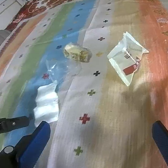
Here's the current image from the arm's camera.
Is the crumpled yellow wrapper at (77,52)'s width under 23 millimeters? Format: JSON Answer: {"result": false}
